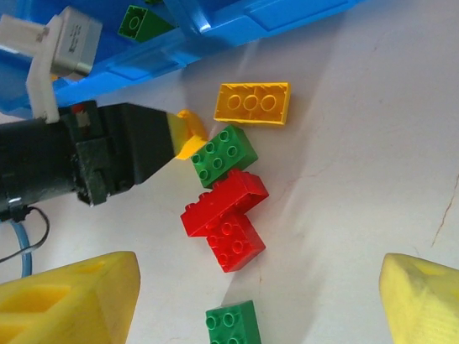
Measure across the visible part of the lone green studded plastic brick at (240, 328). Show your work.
Physical size ≈ 3.5 cm
Endpoints: (210, 334), (257, 325)
Apparent size = √((257 - 210)² + (334 - 325)²) = 48 px
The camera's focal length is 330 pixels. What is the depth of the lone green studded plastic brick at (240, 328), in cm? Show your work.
Distance = focal length · physical size / apparent size = 330 · 3.5 / 48 = 24.1 cm
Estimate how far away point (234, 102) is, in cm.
27.1
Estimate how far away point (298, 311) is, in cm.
23.1
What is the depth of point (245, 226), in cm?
25.0
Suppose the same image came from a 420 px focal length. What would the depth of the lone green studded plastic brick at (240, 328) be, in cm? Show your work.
Distance = focal length · physical size / apparent size = 420 · 3.5 / 48 = 30.6 cm
